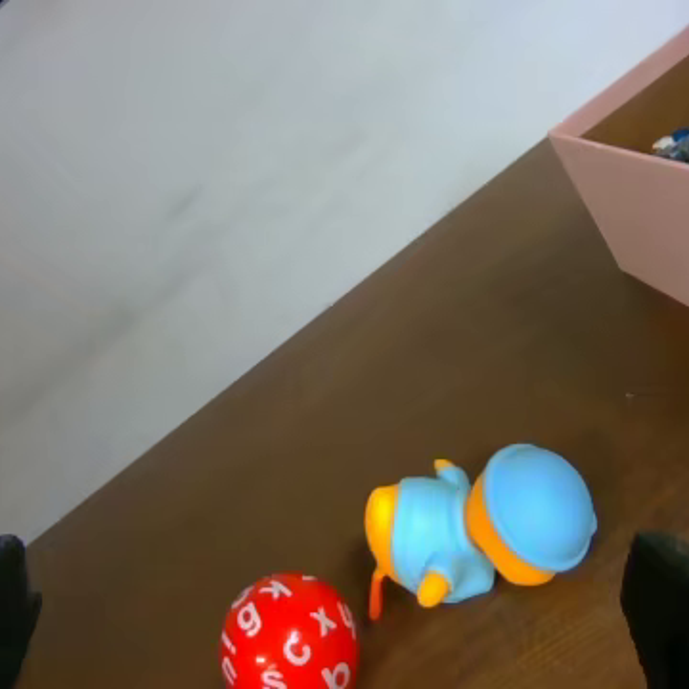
the blue-orange duck toy left/right from fingers = right 0.05 m
planar TCP move to the red ball = left 0.02 m; down 0.16 m
measured depth of the red ball = 0.26 m
jaw tips to the blue-orange duck toy forward along the approach axis = 0.14 m
